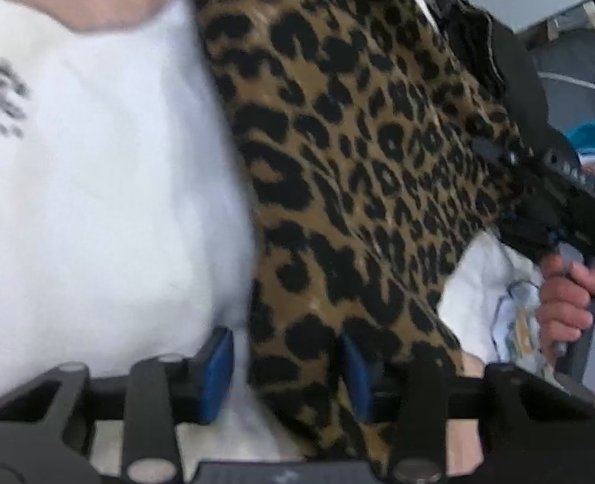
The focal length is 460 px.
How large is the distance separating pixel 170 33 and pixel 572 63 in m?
0.98

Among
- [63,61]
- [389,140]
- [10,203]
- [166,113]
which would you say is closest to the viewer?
[10,203]

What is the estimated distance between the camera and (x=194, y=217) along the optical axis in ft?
0.54

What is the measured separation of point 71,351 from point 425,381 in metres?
0.09

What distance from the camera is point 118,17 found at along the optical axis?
15.9 centimetres

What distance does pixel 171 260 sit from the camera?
5.95 inches

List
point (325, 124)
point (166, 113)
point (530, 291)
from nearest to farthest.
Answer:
point (166, 113) → point (325, 124) → point (530, 291)

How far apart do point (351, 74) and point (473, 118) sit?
0.15m

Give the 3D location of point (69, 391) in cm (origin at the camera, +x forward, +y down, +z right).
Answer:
(7.9, 3.0, -4.5)

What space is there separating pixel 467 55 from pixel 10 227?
0.45m

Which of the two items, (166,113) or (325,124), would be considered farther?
(325,124)

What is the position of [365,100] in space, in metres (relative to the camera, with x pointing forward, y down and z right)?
(0.230, -0.074, 0.036)

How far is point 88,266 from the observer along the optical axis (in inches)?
5.02

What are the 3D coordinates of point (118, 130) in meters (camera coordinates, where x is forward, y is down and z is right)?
(0.149, -0.039, -0.063)

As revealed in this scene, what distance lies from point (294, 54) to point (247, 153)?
0.185 feet

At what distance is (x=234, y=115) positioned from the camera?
0.17 meters

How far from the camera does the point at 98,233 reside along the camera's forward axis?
13.3 cm

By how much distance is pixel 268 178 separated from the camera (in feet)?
0.55

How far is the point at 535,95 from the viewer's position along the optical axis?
477 mm

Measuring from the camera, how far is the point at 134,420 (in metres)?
0.07

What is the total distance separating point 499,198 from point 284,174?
0.25 meters

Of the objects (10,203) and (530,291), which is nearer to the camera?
(10,203)

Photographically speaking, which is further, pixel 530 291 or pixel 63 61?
pixel 530 291
